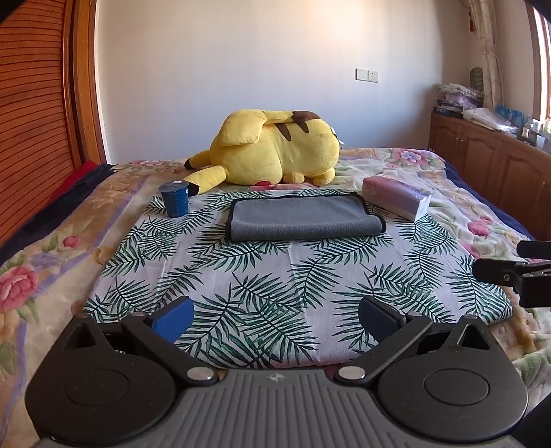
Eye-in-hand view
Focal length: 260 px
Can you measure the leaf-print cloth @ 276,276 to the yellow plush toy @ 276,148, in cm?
About 44 centimeters.

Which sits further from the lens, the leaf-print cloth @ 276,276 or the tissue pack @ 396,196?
The tissue pack lies farther out.

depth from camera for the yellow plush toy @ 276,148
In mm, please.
678 millimeters or so.

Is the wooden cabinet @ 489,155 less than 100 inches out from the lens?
yes

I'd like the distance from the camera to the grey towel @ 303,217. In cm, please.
Looks like 49 centimeters.

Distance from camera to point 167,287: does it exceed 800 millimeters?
no

